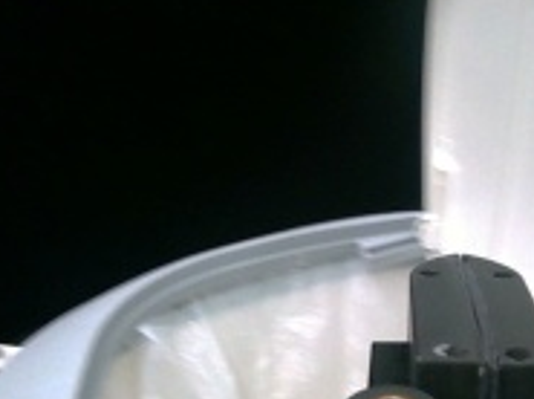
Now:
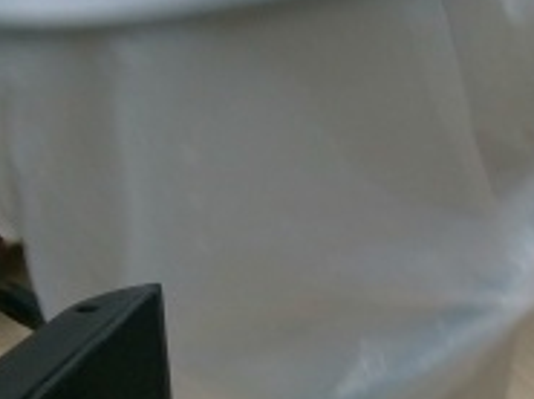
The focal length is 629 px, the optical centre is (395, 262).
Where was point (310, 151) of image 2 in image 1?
out of view
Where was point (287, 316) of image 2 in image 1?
out of view
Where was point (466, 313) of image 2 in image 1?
out of view
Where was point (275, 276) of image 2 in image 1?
out of view
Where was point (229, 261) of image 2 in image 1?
out of view
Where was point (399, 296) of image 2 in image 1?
out of view
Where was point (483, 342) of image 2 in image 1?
out of view
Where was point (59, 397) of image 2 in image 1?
on the gripper
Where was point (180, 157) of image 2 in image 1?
out of view
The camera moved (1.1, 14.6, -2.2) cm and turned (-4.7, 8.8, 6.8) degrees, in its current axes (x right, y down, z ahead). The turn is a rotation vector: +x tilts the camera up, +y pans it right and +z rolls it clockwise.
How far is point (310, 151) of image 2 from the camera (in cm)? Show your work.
Match in image 1: out of view, so can't triangulate
Depth by eye: about 15.6 cm
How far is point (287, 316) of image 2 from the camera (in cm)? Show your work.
Match in image 1: out of view, so can't triangulate
Depth by eye: about 18.0 cm
